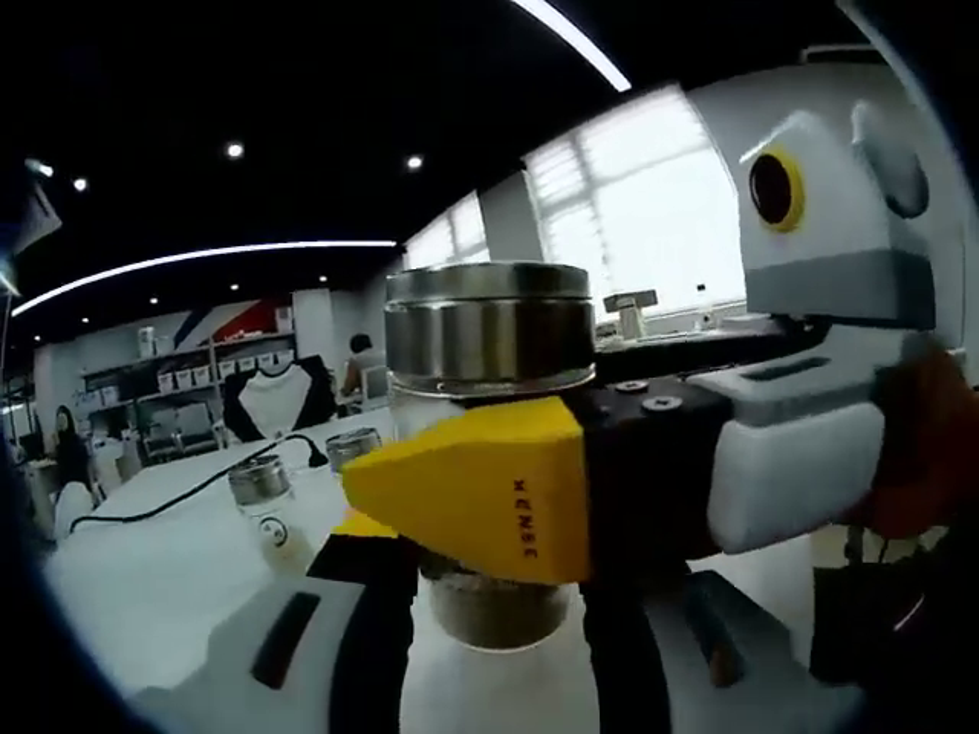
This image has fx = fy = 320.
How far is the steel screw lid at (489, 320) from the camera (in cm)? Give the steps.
True span ≈ 2.9 cm
Edges: (489, 263), (489, 393)
Span in pixels = 393 - 263 = 130 px
Distance from the camera = focal length × true span / span in pixels = 320 × 2.9 / 130 = 7.1 cm
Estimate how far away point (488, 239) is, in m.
3.146
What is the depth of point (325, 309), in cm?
472.0
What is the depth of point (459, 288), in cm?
6.9
